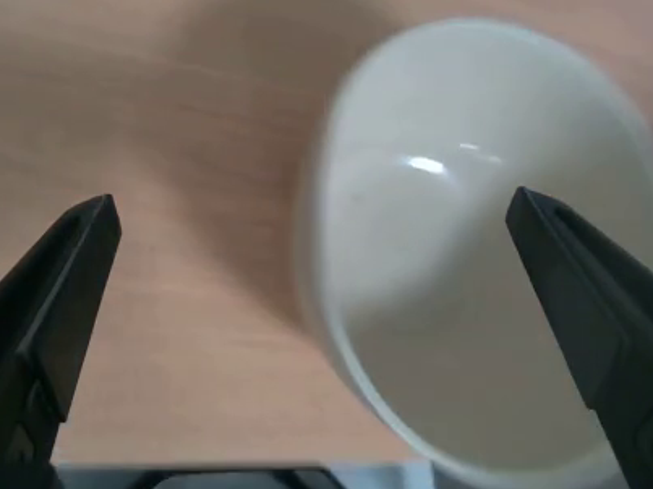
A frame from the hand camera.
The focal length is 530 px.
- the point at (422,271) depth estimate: 24 cm
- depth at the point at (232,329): 21 cm
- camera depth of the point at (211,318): 21 cm
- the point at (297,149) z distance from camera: 23 cm
